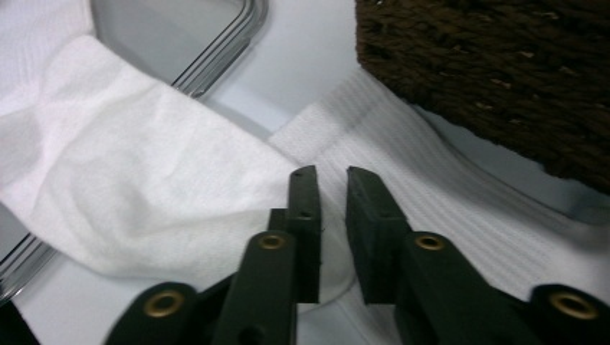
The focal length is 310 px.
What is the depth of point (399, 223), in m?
0.071
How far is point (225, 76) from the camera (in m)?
0.152
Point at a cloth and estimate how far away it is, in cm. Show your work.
Pixel: (140, 183)
Opposite edges: (41, 238), (161, 83)
Size in pixels = √((161 − 41)² + (238 − 83)²) = 196 px
True size ≈ 7.2 cm
Distance from the camera = focal length × true size / size in pixels = 310 × 7.2 / 196 = 11.4 cm
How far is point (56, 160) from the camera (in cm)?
11.9
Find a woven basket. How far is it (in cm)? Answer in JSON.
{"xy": [498, 63], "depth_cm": 9.3}
